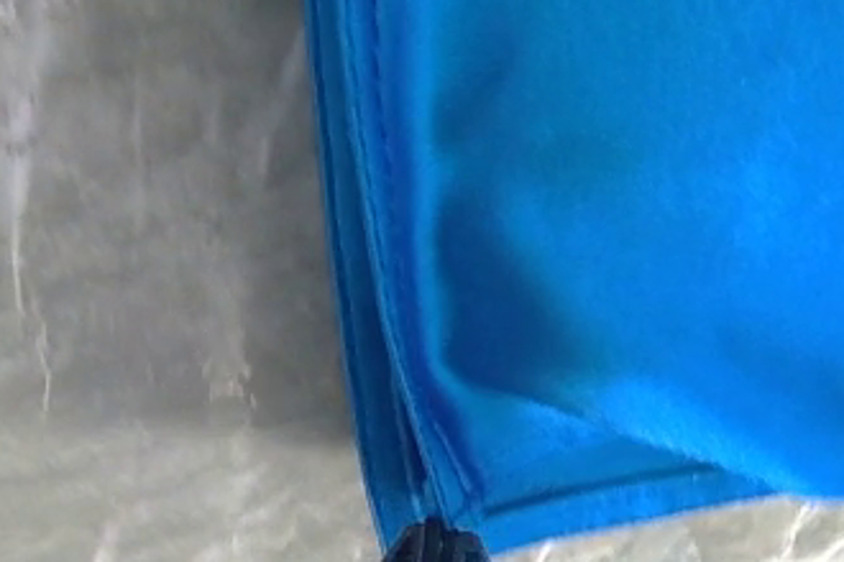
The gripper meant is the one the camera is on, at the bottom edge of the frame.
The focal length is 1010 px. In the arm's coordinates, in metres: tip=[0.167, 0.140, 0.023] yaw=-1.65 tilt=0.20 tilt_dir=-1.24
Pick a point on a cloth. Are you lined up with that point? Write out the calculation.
Cloth: pixel (809, 154)
Spot straight below the gripper: (433, 482)
Offset right in the picture: about 0.052 m
Offset up in the picture: about 0.050 m
Picture right, in the arm's axes = (cos(yaw), sin(yaw)) = (cos(-1.65), sin(-1.65)) = (-0.079, -0.997)
Picture up, in the arm's axes = (-sin(yaw), cos(yaw)) = (0.997, -0.079)
Move = offset right * picture right + offset up * picture up = 0.052 * (-0.079, -0.997) + 0.050 * (0.997, -0.079) = (0.046, -0.056) m
Target = tip + move = (0.167, 0.140) + (0.046, -0.056) = (0.213, 0.084) m
Distance to move = sqrt(0.046^2 + (-0.056)^2) = 0.072 m
Lined up (within 0.02 m)? 0.072 >= 0.02, so no
